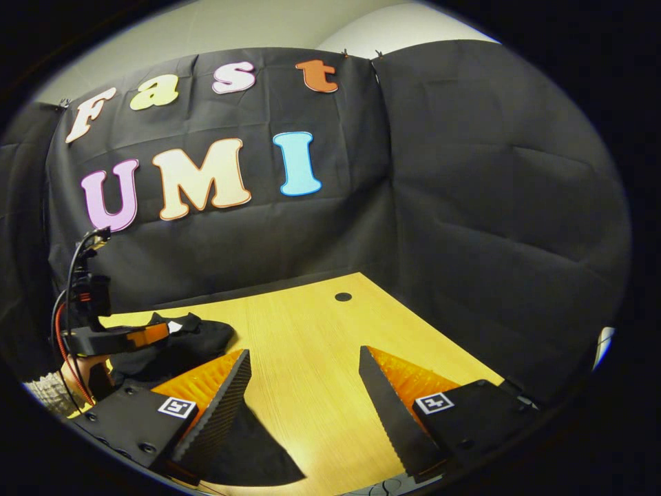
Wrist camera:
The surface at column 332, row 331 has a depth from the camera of 514 millimetres.
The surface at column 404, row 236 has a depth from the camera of 1088 millimetres.
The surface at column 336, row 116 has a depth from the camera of 883 millimetres.
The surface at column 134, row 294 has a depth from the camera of 626 millimetres.
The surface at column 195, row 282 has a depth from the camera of 751 millimetres.
